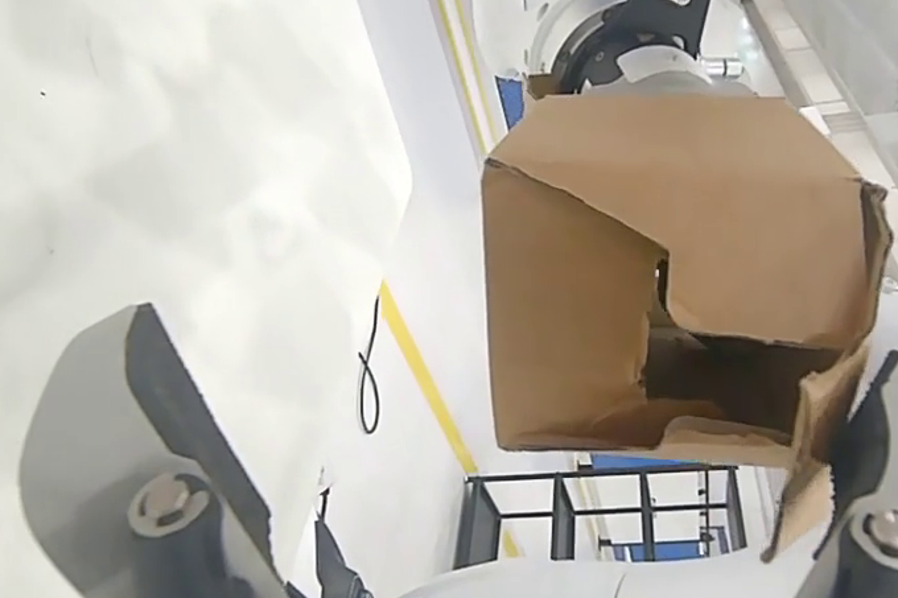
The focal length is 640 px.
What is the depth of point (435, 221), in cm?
251.9
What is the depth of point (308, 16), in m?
0.487
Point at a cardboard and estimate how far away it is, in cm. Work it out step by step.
Position in the image: (683, 255)
Edges: (484, 241), (869, 330)
Size in the image = √((869 - 484)² + (330 - 241)²) = 395 px
Physical size ≈ 7.8 cm
Distance from the camera = focal length · physical size / size in the image = 640 · 7.8 / 395 = 12.6 cm
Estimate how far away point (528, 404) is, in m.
0.151
